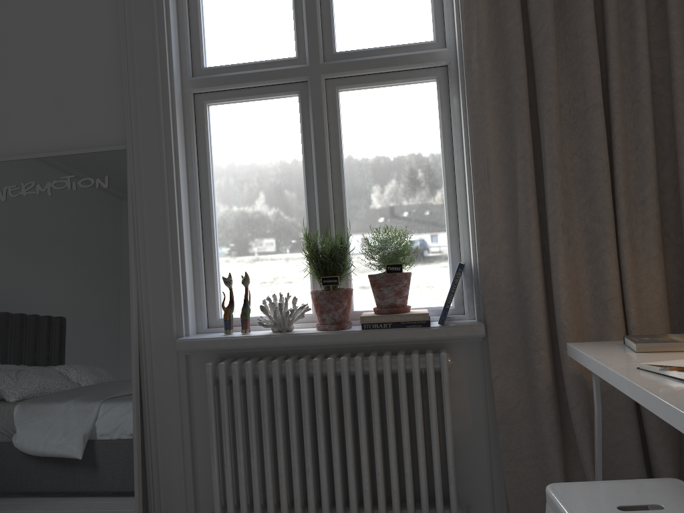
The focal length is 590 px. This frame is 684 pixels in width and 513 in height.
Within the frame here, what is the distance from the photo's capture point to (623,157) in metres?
1.86

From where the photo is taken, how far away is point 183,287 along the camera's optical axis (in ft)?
7.22

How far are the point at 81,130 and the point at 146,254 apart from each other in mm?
551

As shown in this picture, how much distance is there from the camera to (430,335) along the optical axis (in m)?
1.98

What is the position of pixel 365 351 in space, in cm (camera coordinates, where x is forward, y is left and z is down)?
(211, -8, 34)

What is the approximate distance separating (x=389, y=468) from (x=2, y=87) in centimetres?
207

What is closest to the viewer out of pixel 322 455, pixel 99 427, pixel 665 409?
pixel 665 409

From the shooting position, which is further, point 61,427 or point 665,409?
point 61,427

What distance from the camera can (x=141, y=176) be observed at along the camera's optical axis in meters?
2.20

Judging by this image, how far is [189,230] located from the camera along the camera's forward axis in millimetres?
2262

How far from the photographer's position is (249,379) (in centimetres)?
203

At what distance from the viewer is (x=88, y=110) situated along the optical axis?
7.43 ft

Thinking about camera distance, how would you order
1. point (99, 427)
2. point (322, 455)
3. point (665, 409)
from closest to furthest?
point (665, 409) < point (322, 455) < point (99, 427)

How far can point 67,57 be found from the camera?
2.28 m

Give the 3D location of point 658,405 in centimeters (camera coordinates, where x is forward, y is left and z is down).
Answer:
(105, -56, 27)

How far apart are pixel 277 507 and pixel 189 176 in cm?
125

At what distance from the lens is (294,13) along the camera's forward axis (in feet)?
7.39

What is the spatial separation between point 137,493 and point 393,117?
5.41 feet

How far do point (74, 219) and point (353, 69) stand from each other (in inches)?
46.6

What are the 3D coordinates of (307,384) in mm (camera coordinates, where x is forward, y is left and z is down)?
(2011, 117, 441)

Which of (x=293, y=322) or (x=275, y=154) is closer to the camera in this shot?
(x=293, y=322)

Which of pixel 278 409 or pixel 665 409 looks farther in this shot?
pixel 278 409

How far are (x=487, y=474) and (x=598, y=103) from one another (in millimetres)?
1283
